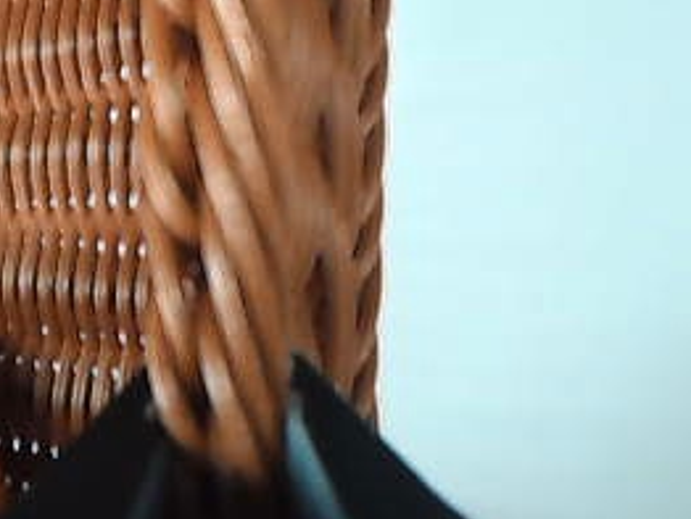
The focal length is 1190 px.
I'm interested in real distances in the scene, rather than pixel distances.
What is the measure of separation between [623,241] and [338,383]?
0.711 ft

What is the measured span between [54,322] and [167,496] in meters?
0.10

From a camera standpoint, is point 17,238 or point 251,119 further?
point 17,238

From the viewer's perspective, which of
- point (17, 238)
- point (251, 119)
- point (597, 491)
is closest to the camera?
point (251, 119)

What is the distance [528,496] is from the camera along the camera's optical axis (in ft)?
1.07

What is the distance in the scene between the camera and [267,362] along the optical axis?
0.377 ft

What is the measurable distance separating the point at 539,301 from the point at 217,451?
0.24 meters

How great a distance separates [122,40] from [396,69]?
21.2 centimetres

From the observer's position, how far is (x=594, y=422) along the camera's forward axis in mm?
325

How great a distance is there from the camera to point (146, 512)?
0.10 meters

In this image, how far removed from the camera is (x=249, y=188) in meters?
0.11

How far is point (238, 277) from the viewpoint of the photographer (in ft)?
0.37

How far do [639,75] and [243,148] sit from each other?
269mm

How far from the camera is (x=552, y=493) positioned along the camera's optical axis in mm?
323

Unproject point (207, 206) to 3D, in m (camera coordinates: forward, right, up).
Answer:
(0.113, -0.013, 0.005)

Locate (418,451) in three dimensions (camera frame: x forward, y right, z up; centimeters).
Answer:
(34.3, 2.0, -5.4)

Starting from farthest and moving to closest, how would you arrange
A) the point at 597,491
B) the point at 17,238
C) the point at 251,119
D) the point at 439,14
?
the point at 439,14 > the point at 597,491 > the point at 17,238 > the point at 251,119

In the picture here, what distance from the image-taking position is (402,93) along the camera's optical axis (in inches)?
15.56

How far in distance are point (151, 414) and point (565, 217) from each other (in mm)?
253

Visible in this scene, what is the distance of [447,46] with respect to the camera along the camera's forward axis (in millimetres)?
394

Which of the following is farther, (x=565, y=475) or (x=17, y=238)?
(x=565, y=475)

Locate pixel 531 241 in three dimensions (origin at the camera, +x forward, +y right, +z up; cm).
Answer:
(35.4, 5.4, 0.6)

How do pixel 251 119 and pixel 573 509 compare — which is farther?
pixel 573 509
